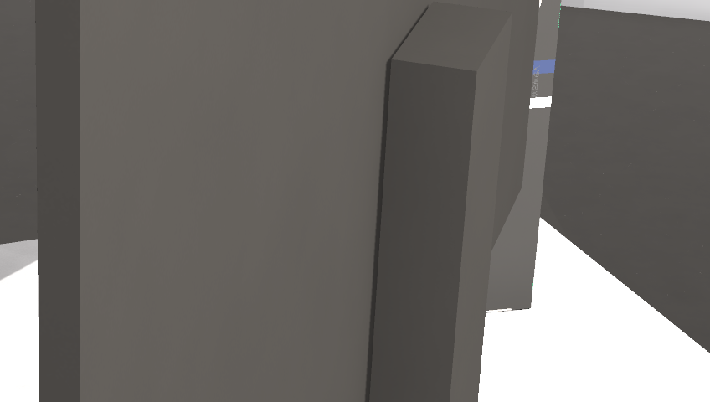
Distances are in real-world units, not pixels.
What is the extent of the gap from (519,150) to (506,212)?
0.030m

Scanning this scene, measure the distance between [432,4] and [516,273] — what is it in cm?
43.6

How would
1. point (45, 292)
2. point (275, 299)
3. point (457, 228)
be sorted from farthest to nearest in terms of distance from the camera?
point (457, 228) → point (275, 299) → point (45, 292)

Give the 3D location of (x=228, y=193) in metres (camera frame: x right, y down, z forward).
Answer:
(-0.028, -0.002, 0.458)

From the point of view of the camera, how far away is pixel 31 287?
107.0 cm

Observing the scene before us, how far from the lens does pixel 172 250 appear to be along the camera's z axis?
0.423 m

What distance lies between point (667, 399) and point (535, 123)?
150 millimetres

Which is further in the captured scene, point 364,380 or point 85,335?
point 364,380

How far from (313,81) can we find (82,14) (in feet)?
0.559

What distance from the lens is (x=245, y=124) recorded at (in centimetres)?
46.3

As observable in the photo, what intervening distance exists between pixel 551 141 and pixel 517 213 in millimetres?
2675

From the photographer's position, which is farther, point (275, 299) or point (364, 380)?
point (364, 380)

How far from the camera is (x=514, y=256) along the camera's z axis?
1.061m

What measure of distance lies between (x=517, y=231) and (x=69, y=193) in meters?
0.704

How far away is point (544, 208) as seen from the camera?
344.2 centimetres

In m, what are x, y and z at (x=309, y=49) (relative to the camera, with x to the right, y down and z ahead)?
(-0.011, -0.037, 0.509)

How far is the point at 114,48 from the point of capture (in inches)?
14.57

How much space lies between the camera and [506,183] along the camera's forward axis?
0.879 metres

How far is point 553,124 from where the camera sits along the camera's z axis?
148.95 inches

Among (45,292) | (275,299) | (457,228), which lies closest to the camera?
(45,292)

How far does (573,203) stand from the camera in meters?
3.469

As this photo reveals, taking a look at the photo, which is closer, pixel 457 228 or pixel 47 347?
pixel 47 347

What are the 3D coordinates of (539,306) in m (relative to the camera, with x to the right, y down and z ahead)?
(0.095, 0.054, 1.082)
